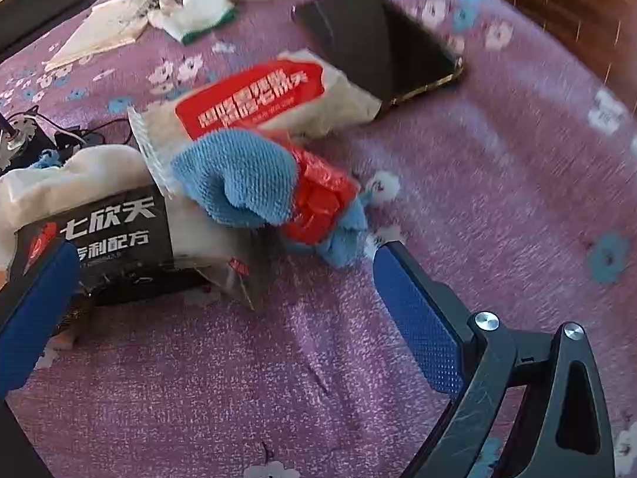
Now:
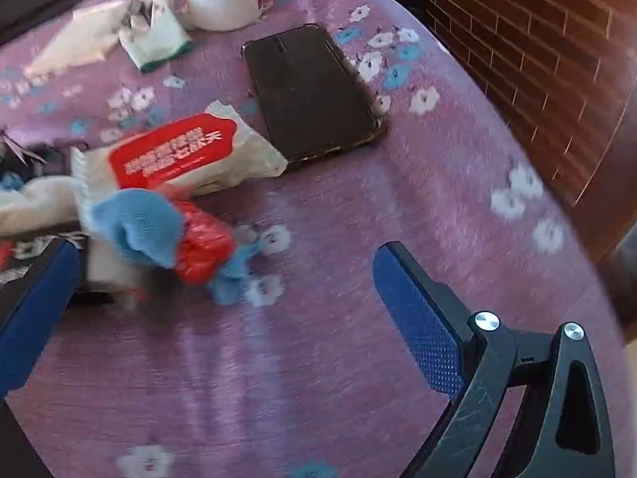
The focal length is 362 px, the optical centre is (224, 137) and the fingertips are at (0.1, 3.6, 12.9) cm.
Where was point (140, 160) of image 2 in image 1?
[216, 109]
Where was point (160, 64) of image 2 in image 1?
[203, 34]
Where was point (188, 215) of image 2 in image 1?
[298, 155]
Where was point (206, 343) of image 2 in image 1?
[324, 320]
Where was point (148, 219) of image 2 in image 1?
[251, 162]
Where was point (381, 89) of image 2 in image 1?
[450, 32]
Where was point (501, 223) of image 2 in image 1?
[604, 140]
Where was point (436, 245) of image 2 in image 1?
[548, 172]
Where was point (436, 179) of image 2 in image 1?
[532, 105]
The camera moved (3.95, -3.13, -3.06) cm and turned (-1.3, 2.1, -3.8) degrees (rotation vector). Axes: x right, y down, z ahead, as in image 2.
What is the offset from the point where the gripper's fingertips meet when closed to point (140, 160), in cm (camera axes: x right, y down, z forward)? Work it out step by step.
In image 1: (216, 109)
Lens distortion: small
Corrected for the turn = (216, 109) rotated by (1.3, -2.1, 3.8) degrees = (205, 100)
Disparity in x = 205 − 140 = 65 px
Pixels from centre = 205 − 224 = -19 px
Depth = (focal length × move right − pixels from centre × move ahead) ÷ disparity = (362 × 3.95 − (-19) × (-3.06)) ÷ 65 = (1429.9 − 58.14) ÷ 65 = 1371.76 ÷ 65 = 21.1 cm
Right of the camera = (x − centre x) × depth ÷ focal length = (140 − 224) × 21.1 ÷ 362 = -4.9 cm
Down from the camera = (y − centre y) × depth ÷ focal length = (160 − 137) × 21.1 ÷ 362 = 1.3 cm
Offset = (right, down, depth) − fingertips = (-4.9, 1.3, 21.1) − (0.1, 3.6, 12.9) = (-5.0, -2.3, 8.2) cm
Between the fingers? no
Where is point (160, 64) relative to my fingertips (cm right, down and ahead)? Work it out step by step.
In image 1: (203, 34)
Lens distortion: small
Corrected for the turn = (203, 34) rotated by (1.3, -2.1, 3.8) degrees = (197, 23)
Disparity in y = 23 − 64 = -41 px
Pixels from centre = 23 − 137 = -114 px
Depth = (focal length × move down − pixels from centre × move ahead) ÷ disparity = (362 × (-3.13) − (-114) × (-3.06)) ÷ (-41) = (-1133.06 − 348.84) ÷ (-41) = -1481.9 ÷ (-41) = 36.1 cm
Right of the camera ≈ -6.5 cm
Down from the camera ≈ -7.5 cm
Offset = (right, down, depth) − fingertips = (-6.5, -7.5, 36.1) − (0.1, 3.6, 12.9) = (-6.6, -11.1, 23.2) cm
Between the fingers? no
